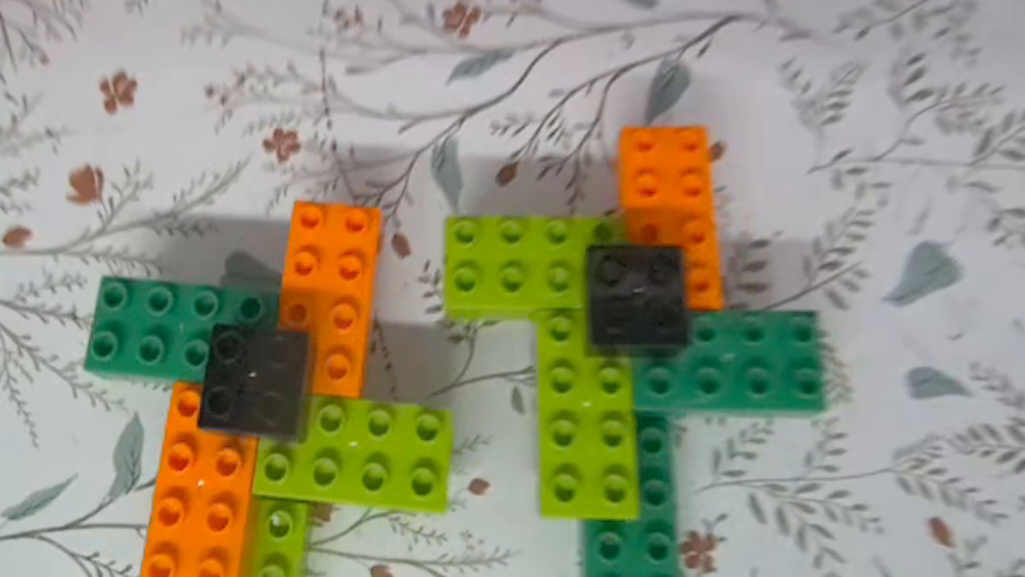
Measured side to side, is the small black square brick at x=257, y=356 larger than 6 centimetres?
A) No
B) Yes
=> A
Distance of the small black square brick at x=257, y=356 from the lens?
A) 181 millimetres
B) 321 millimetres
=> B
